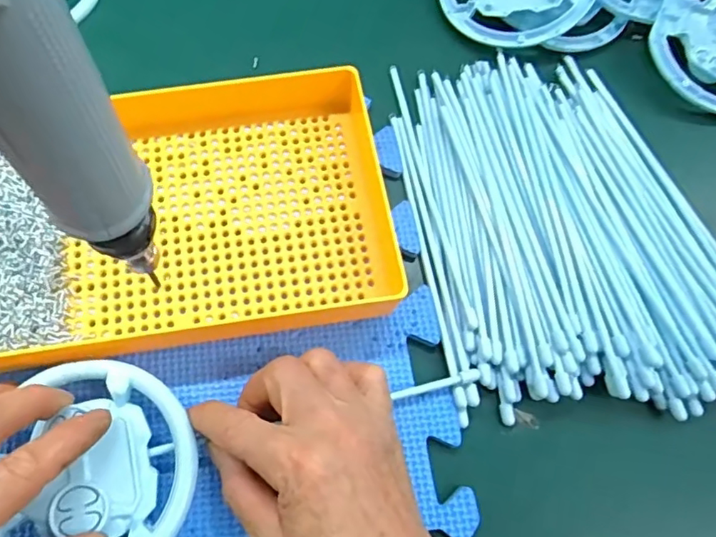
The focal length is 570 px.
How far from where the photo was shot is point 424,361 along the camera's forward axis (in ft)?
1.06

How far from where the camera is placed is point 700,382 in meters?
0.32

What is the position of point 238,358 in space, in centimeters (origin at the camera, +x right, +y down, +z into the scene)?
(-6.6, 4.9, 30.4)

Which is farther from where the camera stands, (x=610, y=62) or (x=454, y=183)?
(x=610, y=62)

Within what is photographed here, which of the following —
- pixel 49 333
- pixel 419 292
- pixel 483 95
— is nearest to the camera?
pixel 49 333

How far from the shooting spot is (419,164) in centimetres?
36.9

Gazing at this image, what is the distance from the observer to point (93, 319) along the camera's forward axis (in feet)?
0.97

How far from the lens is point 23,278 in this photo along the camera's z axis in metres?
0.29

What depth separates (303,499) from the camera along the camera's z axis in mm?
224

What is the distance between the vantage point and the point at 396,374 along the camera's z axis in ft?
1.02

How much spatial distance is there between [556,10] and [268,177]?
229mm

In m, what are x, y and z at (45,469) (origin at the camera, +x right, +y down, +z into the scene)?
(-0.128, 0.082, 0.218)

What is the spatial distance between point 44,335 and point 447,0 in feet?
1.14

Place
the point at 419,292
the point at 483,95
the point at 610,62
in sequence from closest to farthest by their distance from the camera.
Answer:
the point at 419,292 < the point at 483,95 < the point at 610,62

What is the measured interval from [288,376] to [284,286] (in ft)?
0.23

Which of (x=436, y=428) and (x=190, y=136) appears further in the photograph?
(x=190, y=136)

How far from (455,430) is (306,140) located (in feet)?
0.63

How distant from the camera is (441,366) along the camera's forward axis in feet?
1.05

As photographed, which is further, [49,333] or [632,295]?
[632,295]

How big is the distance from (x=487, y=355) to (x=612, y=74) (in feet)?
0.77

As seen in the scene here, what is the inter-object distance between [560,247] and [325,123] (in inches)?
6.24

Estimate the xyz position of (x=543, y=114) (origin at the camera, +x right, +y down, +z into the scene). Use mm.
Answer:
(117, -98, 379)

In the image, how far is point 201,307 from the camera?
0.997 ft
